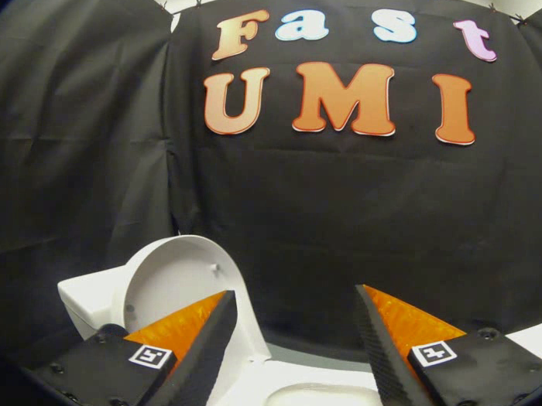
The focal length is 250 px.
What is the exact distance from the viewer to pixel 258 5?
1000 mm

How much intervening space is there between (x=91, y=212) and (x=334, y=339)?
144.6 centimetres

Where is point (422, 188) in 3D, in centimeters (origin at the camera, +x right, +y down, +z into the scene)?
(58.9, -5.8, 84.7)

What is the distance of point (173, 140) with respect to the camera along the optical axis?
4.290 feet

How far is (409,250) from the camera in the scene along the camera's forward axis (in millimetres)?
897

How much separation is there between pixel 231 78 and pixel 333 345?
174.0cm

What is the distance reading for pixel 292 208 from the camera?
3.599 ft

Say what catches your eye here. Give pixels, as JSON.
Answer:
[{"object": "raised white plastic toilet lid", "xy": [175, 274]}, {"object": "white toilet tank", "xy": [86, 298]}]

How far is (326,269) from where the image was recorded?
42.23 inches

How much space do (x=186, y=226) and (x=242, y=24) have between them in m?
1.382

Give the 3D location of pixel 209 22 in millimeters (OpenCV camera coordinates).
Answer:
(-441, -1283, 1128)

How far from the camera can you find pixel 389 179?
2.951 feet

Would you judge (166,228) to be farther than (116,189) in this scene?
Yes

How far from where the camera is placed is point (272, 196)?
3.706ft

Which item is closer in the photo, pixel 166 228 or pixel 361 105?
pixel 361 105

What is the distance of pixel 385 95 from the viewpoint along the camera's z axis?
85.7cm

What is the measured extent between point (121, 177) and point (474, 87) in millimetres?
1755

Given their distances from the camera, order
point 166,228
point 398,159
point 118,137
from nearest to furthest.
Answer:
point 398,159 < point 118,137 < point 166,228
